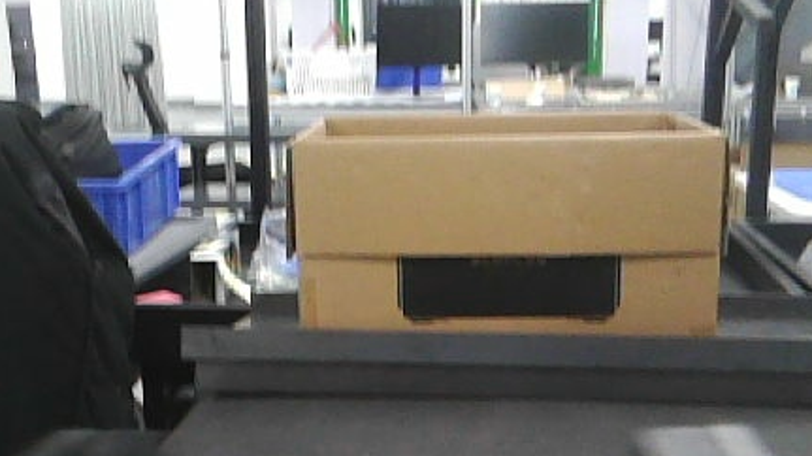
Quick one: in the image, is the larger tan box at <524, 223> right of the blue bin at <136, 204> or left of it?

right

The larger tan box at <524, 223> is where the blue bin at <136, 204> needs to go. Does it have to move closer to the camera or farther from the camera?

closer

